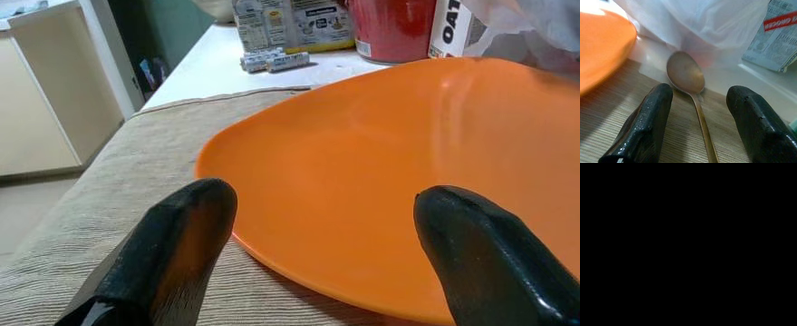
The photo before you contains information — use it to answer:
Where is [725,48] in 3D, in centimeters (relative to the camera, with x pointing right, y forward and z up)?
(3.8, 14.0, 3.2)

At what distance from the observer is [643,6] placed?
120mm

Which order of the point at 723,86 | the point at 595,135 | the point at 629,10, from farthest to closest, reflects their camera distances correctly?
the point at 723,86, the point at 629,10, the point at 595,135

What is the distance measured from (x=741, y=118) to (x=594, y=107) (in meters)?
0.095

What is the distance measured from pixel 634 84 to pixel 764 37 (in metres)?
0.203

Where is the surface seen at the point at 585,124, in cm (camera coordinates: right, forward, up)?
(-6.1, 8.1, -2.6)

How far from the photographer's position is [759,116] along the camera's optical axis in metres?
0.062

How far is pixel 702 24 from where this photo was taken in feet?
0.397

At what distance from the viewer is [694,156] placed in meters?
0.086

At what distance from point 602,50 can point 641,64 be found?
0.128ft

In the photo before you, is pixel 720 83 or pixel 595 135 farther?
pixel 720 83

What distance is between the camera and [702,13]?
0.379ft

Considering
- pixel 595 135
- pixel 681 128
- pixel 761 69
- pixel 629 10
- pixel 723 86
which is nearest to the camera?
pixel 595 135

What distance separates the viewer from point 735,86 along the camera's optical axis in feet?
0.314

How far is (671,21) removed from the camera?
0.124 meters

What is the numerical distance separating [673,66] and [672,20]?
0.044 metres

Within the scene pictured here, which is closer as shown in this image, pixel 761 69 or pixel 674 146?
pixel 674 146

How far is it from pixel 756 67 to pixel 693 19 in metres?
0.165

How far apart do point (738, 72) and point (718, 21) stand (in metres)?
0.099

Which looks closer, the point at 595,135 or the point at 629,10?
the point at 595,135

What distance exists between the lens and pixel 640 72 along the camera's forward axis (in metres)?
0.128

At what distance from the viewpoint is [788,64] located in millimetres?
224

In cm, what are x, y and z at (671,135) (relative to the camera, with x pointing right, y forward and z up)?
(-1.1, 9.3, -3.8)
